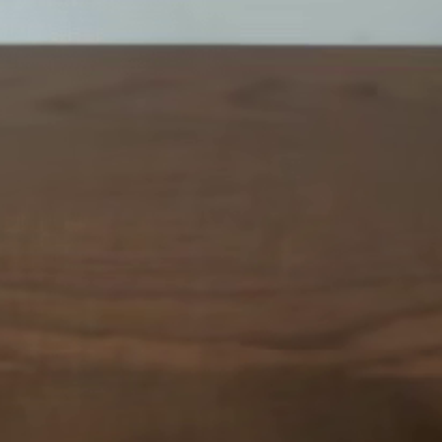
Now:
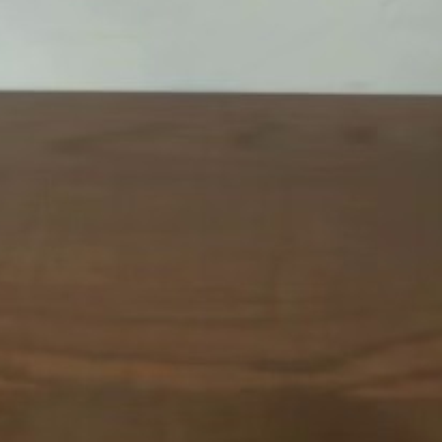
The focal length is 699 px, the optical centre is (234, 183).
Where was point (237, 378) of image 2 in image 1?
[235, 356]
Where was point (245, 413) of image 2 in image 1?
[243, 393]
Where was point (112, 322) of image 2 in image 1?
[105, 296]
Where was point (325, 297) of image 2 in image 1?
[327, 267]
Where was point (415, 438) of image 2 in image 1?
[420, 420]
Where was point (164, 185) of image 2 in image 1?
[159, 147]
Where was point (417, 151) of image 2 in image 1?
[424, 107]
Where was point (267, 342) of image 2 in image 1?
[266, 316]
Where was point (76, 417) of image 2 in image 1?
[67, 399]
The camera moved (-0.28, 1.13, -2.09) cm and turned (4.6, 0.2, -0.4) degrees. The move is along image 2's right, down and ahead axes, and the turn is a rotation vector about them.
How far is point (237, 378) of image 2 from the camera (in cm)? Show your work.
In image 1: (235, 356)
Lens distortion: small
Corrected for the turn = (235, 356) rotated by (-4.6, -0.2, 0.4) degrees = (231, 417)
Shift in y = 417 − 378 = 39 px
Pixels from centre = 417 − 183 = 234 px
Depth = (focal length × move down − pixels from centre × move ahead) / shift = (699 × 1.13 − 234 × (-2.09)) / 39 = (789.87 − (-489.06)) / 39 = 1278.93 / 39 = 32.8 cm
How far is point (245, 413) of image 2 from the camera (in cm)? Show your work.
In image 1: (243, 393)
Lens distortion: small
Corrected for the turn = (243, 393) rotated by (-4.6, -0.2, 0.4) degrees = (239, 456)
Shift in y = 456 − 413 = 43 px
Pixels from centre = 456 − 183 = 273 px
Depth = (focal length × move down − pixels from centre × move ahead) / shift = (699 × 1.13 − 273 × (-2.09)) / 43 = (789.87 − (-570.57)) / 43 = 1360.44 / 43 = 31.6 cm
